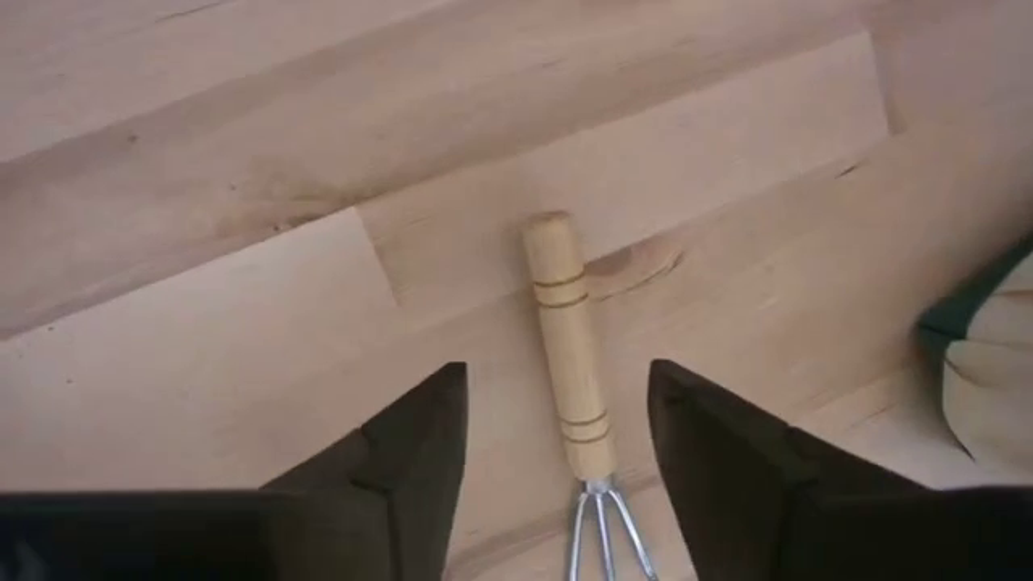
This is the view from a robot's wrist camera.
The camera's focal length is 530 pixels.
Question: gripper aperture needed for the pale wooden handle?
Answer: 16 millimeters.

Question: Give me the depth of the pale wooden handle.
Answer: 158 millimeters.

